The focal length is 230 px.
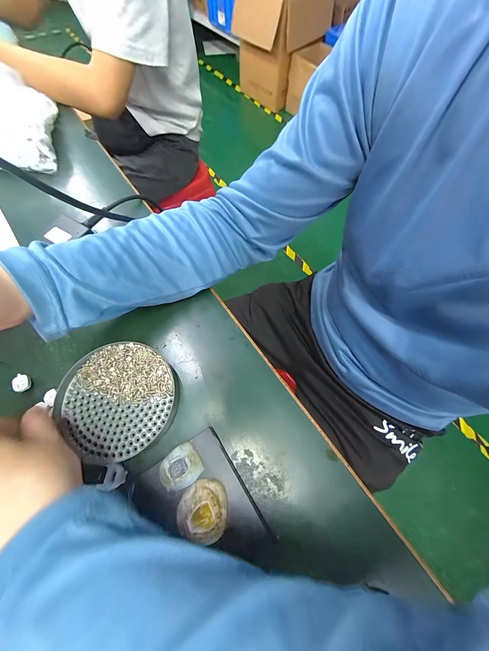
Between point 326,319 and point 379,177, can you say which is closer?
point 379,177

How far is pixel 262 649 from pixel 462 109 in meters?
0.314

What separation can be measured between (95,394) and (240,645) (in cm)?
21.4

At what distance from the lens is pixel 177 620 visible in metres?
0.101

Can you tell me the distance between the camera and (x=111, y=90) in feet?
1.557

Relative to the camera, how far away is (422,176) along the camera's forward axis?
0.582ft

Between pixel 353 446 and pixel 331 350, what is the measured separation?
17.0cm

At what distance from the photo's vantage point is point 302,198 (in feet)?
0.781

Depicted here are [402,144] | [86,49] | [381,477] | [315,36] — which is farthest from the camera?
[315,36]

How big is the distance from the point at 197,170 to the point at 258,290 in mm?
588

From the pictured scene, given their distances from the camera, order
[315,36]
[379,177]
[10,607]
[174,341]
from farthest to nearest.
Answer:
[315,36] > [174,341] > [379,177] > [10,607]

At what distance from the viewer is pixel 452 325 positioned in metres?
0.217

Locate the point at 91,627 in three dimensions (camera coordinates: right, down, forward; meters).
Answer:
(-0.065, 0.129, 0.096)

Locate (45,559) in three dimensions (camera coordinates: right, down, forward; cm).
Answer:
(-9.5, 11.2, 10.8)

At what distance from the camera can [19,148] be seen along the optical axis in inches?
14.16

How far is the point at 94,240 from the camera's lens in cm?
20.1

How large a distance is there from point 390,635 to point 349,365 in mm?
276

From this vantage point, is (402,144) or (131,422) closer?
(402,144)

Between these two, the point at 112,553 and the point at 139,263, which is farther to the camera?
the point at 139,263

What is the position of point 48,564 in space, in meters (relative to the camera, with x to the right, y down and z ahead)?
(-0.093, 0.113, 0.106)

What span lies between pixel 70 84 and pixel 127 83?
10.9 centimetres

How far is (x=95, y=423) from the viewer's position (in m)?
0.224

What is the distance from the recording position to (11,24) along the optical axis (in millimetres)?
592
